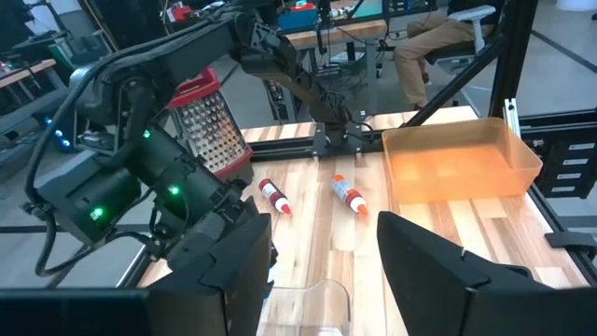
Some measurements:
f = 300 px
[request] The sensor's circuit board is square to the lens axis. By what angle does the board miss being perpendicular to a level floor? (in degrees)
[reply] 35°
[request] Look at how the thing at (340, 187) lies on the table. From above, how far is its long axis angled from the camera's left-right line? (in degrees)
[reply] 67°
